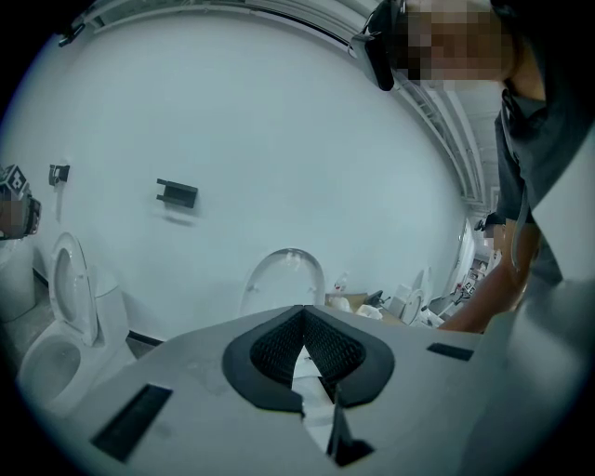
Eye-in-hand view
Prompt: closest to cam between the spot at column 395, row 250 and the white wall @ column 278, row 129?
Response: white wall @ column 278, row 129

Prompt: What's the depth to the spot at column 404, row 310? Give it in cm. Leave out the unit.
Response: 86.3

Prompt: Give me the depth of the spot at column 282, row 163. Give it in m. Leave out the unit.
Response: 0.639

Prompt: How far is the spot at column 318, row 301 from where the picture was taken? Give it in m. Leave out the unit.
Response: 0.584

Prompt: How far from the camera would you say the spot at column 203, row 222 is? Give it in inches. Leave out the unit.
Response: 22.7

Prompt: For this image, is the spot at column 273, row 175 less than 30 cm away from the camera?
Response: No.

